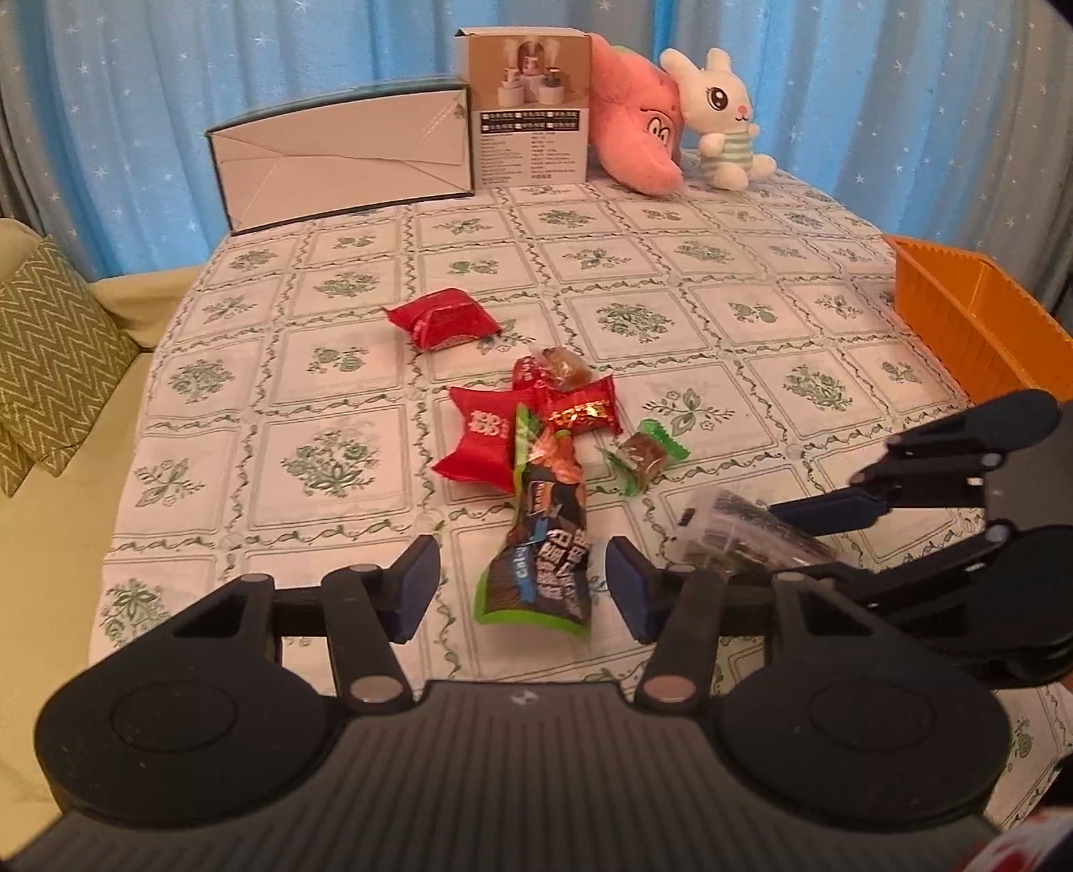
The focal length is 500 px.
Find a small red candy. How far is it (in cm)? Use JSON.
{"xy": [583, 410], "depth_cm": 25.8}
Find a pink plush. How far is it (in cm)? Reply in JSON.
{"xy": [635, 119], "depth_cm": 49.4}
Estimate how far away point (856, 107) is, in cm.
65.0
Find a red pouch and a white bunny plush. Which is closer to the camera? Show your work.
Red pouch: pixel (441, 319), depth ≈ 30.1 cm
White bunny plush: pixel (717, 107), depth ≈ 47.1 cm
Compare the depths: 30.1 < 47.1
Answer: red pouch
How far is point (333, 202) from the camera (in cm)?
46.6
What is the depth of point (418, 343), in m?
0.292
